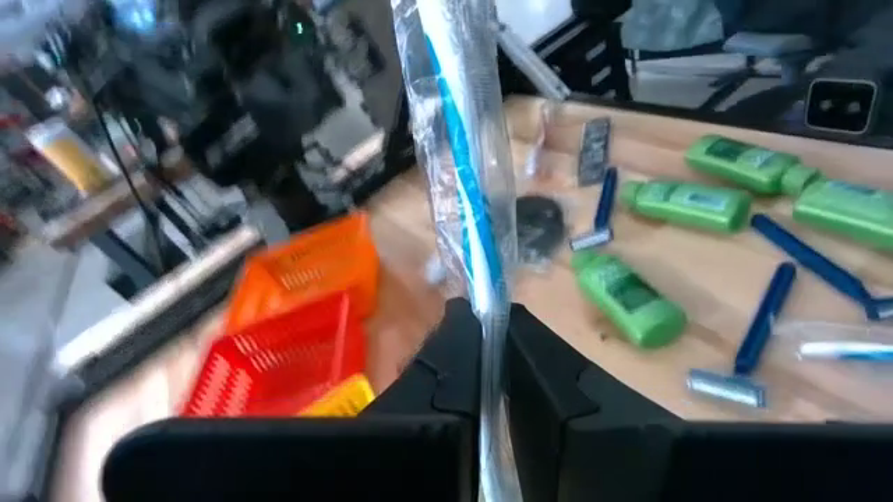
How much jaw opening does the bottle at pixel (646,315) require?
4cm
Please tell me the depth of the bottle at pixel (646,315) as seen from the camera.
30cm
